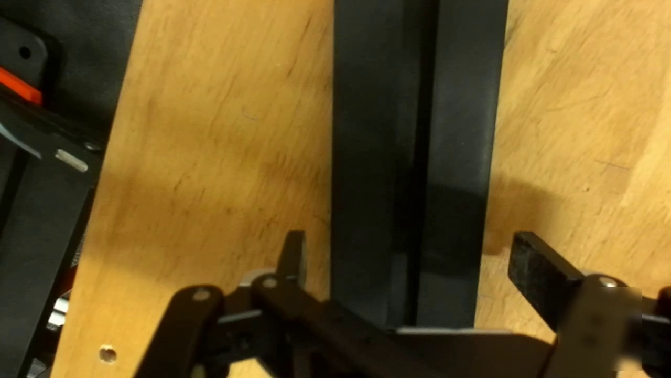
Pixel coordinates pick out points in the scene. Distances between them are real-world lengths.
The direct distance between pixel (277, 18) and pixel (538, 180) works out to 13.1 cm.
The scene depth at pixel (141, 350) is 19.5 cm.
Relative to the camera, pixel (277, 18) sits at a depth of 15.7 cm.
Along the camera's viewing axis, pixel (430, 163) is 15.6 cm out.
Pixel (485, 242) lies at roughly 17.6 cm from the camera.
